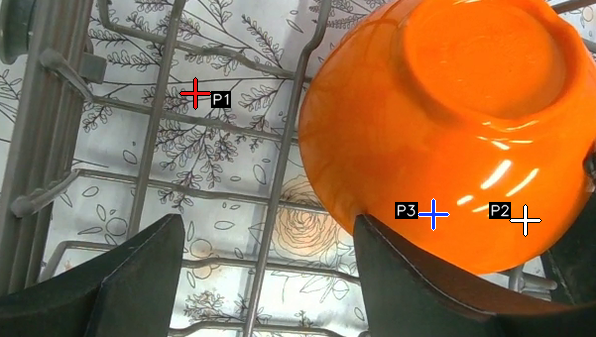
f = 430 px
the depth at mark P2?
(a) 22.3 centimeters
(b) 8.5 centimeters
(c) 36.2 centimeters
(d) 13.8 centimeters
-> d
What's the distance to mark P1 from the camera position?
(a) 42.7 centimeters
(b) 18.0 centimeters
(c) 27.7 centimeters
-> b
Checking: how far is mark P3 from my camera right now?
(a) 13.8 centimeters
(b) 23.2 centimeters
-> a
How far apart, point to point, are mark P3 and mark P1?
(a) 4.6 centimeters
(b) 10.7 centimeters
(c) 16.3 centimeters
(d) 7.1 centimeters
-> b
